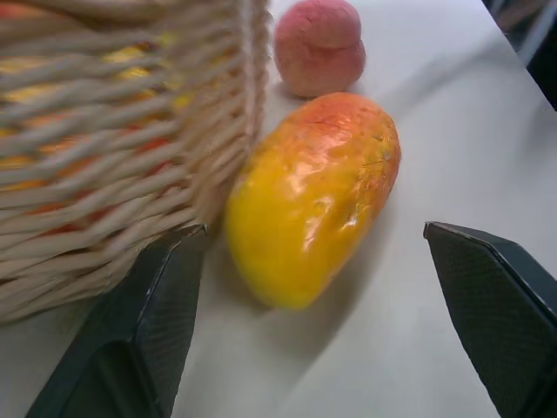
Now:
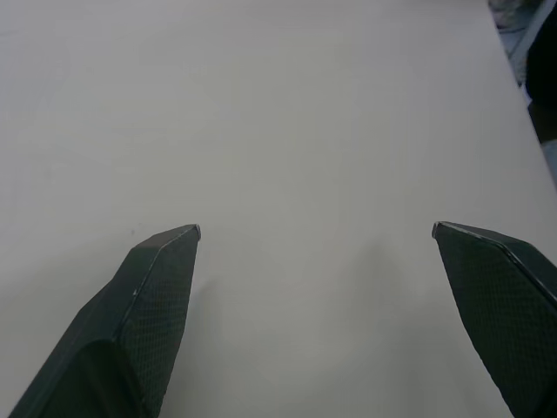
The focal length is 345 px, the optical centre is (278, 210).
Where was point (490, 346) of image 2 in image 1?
on the gripper
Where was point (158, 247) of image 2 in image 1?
on the gripper
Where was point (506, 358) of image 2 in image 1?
on the gripper
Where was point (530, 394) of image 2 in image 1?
on the gripper
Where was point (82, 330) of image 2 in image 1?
on the gripper
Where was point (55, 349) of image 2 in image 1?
on the gripper
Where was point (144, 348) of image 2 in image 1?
on the gripper
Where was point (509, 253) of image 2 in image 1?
on the gripper
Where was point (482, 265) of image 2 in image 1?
on the gripper
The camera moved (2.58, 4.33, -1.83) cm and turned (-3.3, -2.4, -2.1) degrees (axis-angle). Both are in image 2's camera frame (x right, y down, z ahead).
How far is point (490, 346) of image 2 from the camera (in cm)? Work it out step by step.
Match in image 1: it moves with the camera, so can't triangulate
Depth: about 7.4 cm
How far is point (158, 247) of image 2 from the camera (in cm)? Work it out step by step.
Match in image 1: it moves with the camera, so can't triangulate
Depth: about 7.3 cm
